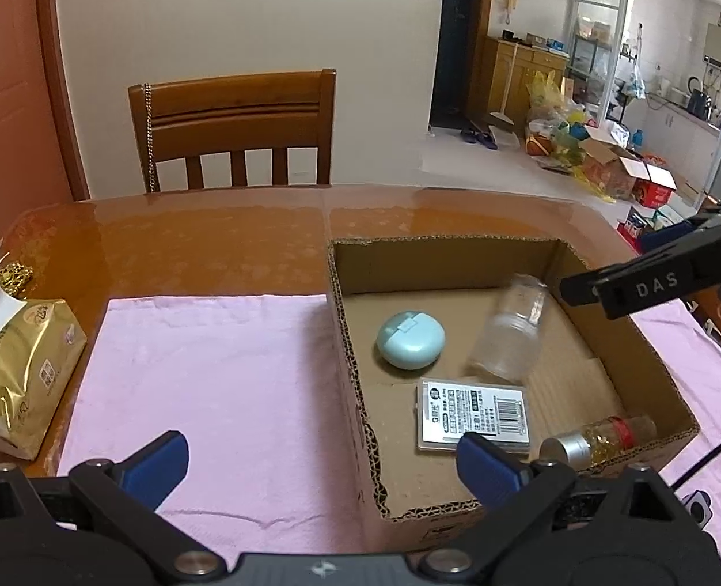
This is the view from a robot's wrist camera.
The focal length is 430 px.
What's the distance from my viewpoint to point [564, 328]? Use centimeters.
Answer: 39.8 cm from the camera.
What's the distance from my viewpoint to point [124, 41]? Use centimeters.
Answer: 150.1 cm from the camera.
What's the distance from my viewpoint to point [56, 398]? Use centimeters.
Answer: 28.1 cm from the camera.
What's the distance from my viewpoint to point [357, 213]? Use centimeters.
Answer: 56.2 cm from the camera.
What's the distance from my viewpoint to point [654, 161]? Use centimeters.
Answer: 325.8 cm from the camera.
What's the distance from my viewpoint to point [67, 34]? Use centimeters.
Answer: 138.0 cm from the camera.
